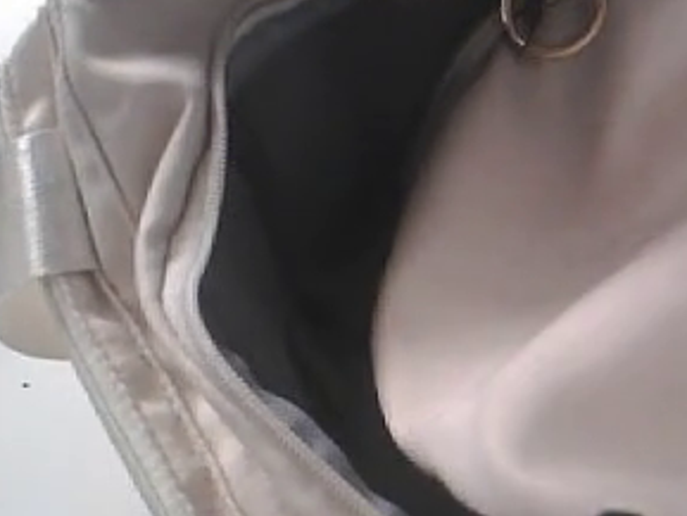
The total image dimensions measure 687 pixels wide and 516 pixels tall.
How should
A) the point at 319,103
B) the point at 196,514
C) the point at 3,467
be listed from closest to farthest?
the point at 196,514 → the point at 319,103 → the point at 3,467

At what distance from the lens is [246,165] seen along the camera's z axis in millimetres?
316

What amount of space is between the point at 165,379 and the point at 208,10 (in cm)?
10.0

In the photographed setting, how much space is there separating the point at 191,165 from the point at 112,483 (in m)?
0.176

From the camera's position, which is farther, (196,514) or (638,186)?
(638,186)

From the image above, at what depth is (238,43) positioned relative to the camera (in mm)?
307

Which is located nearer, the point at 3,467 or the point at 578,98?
the point at 578,98

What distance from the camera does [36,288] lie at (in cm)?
27.6

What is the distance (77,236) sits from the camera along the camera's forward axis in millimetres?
277

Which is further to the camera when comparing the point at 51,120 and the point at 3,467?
the point at 3,467

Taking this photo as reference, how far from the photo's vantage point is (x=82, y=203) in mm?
281

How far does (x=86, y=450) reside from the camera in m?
0.421

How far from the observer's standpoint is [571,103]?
34.2cm

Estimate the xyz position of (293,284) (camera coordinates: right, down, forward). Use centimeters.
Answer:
(-1.5, 0.8, 34.3)

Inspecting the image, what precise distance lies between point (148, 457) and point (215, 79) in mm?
95

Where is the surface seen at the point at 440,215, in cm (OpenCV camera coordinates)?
(2.7, -1.2, 32.0)

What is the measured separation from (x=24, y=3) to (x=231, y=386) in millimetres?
339

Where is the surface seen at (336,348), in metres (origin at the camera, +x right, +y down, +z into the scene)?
(-0.002, 0.026, 0.338)

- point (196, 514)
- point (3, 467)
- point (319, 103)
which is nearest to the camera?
point (196, 514)

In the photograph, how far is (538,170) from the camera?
1.101 feet

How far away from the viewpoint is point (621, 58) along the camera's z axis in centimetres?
34.3

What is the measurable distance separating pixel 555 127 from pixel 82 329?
5.92 inches
